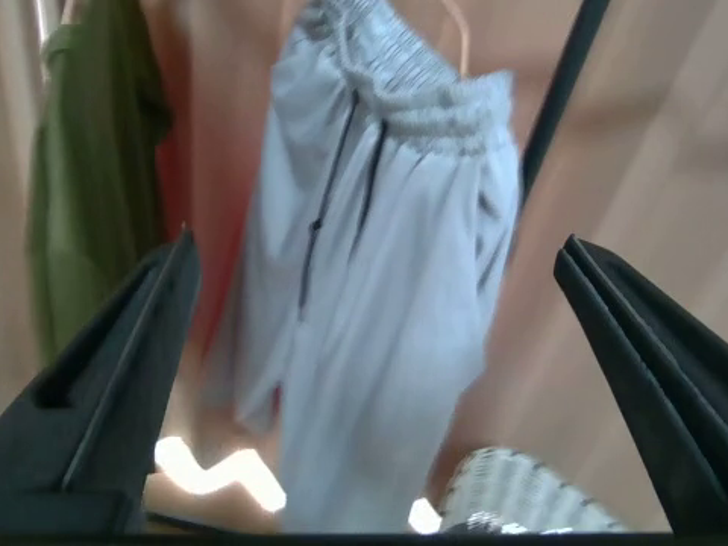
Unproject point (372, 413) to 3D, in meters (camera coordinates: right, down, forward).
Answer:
(0.007, 0.140, 0.492)

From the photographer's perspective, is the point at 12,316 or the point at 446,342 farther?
the point at 12,316

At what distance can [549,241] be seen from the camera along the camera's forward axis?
2.466 feet

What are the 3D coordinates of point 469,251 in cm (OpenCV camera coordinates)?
(7.5, -1.6, 35.8)

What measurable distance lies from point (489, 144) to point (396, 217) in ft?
0.339

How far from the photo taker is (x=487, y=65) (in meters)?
0.577

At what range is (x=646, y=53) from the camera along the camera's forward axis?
0.593m

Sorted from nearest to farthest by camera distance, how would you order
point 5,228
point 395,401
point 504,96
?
point 504,96 < point 395,401 < point 5,228

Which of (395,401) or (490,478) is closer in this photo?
(395,401)

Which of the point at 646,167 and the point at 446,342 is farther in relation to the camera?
the point at 646,167

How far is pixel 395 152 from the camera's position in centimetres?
41.0

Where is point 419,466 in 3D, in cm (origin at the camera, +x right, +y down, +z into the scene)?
(5.5, 19.6, 49.9)

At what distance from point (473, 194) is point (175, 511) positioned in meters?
0.922

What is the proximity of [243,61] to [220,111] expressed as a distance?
72mm

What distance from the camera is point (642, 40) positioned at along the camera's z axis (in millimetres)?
582

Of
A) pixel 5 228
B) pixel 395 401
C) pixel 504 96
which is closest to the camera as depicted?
pixel 504 96

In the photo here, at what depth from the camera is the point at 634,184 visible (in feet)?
2.307

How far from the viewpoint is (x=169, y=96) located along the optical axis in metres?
0.614

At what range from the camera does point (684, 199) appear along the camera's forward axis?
2.382 feet

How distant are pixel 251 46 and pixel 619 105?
0.464 metres

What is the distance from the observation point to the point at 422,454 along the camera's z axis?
0.489 m

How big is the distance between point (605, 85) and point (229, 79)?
464mm

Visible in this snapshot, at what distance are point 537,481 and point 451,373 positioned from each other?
42.2 centimetres
